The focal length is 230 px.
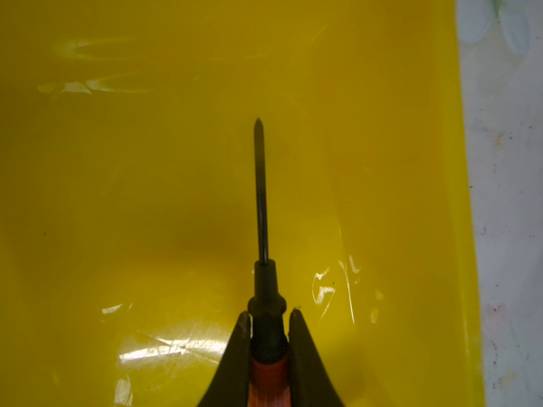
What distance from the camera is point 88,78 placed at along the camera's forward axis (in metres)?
0.097

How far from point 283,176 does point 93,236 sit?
95 millimetres

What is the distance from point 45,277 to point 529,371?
40.3cm

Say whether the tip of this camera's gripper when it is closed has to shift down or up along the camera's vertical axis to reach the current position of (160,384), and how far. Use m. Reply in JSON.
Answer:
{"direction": "down", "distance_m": 0.041}

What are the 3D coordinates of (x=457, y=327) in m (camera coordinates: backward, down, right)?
(-0.083, 0.041, 0.067)

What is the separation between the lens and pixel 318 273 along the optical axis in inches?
5.51

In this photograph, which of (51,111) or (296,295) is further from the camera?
(296,295)

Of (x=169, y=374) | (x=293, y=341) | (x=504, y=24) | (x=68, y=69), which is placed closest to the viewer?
(x=293, y=341)

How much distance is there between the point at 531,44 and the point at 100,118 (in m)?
0.325

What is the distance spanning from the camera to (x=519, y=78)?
0.190 meters

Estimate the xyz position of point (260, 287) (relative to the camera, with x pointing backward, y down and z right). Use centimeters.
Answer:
(-8.4, 2.8, -0.4)

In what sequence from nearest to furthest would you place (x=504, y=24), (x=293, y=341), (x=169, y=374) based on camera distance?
(x=293, y=341) < (x=169, y=374) < (x=504, y=24)

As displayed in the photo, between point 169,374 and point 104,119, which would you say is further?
point 169,374

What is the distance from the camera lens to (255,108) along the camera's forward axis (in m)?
0.118

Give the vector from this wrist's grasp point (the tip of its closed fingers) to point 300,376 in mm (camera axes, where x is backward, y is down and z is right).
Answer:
(36, -7, 8)

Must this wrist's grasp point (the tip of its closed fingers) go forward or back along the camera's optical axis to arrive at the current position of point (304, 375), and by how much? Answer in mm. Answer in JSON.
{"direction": "back", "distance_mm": 36}

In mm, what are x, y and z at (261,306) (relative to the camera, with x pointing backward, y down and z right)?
(-82, 34, -4)

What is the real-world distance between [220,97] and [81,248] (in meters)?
0.092

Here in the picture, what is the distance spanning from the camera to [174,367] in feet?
0.408

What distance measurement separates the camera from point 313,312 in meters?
0.143

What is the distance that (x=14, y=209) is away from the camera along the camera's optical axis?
0.095 m

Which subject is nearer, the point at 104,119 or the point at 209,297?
the point at 104,119

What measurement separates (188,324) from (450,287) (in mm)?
120

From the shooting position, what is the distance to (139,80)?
0.102 m

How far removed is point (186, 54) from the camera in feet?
0.344

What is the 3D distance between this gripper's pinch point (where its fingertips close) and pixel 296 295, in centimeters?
4.6

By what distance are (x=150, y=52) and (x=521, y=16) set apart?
28.6cm
